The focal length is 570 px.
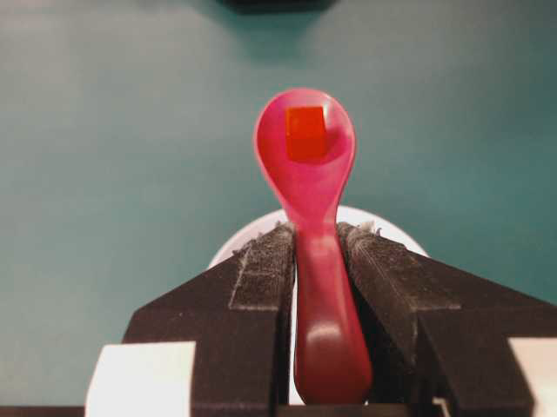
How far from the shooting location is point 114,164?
495 mm

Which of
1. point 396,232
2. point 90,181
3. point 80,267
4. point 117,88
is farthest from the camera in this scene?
point 117,88

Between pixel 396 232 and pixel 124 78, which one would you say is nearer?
pixel 396 232

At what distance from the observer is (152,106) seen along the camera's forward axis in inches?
21.05

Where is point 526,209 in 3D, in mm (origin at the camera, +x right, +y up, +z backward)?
(206, 6, -462)

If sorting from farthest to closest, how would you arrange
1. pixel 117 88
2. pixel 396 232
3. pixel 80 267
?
1. pixel 117 88
2. pixel 80 267
3. pixel 396 232

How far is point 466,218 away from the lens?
0.458 metres

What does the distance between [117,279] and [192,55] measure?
25.9 centimetres

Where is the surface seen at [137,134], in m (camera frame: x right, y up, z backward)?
(-0.125, 0.075, -0.515)

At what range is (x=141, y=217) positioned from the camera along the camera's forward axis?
46.2 cm

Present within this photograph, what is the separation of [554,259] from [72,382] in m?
0.366

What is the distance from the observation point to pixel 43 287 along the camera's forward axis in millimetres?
427

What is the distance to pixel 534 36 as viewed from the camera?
58.5cm

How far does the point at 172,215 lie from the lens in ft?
1.521

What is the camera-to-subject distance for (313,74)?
21.90 inches

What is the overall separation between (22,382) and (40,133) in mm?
234

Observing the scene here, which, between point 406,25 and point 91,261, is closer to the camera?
point 91,261

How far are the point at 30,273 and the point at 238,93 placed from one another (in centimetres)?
24.8

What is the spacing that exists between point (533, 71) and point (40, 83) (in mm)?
483

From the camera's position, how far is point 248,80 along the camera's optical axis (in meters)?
0.553

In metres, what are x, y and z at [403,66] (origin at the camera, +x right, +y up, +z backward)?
(0.127, 0.149, -0.561)

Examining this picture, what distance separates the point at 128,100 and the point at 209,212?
0.157m

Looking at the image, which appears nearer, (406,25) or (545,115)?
(545,115)
